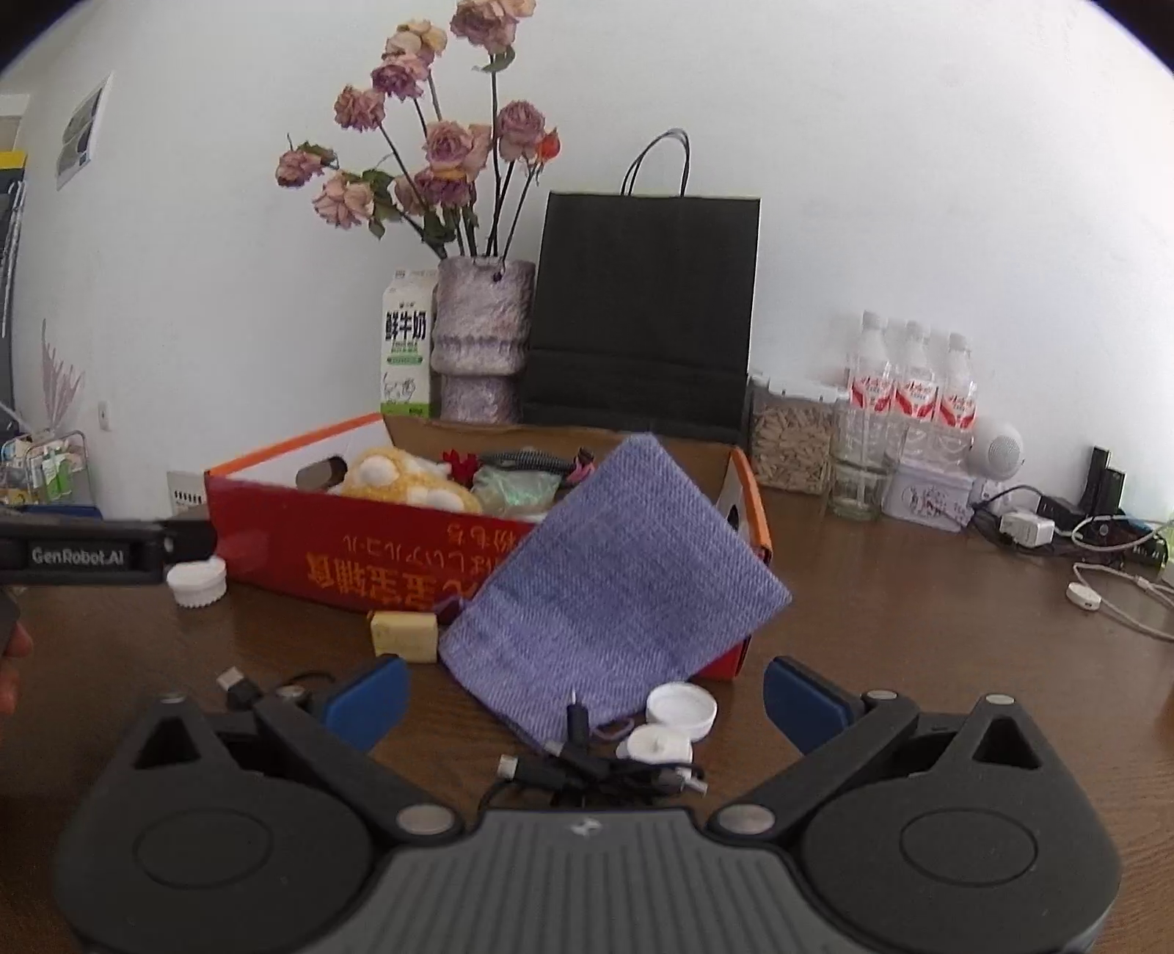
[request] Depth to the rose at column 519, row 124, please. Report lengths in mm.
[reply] around 473 mm
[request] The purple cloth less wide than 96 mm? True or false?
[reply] false
